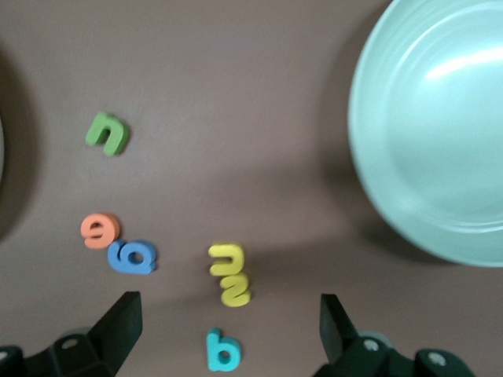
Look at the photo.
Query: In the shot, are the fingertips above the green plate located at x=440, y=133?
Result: no
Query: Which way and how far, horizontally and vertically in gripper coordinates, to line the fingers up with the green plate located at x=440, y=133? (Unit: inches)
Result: 5.5 in right, 3.7 in up
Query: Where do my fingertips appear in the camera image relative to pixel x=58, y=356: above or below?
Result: above
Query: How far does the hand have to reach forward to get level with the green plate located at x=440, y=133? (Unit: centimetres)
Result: 5.2 cm
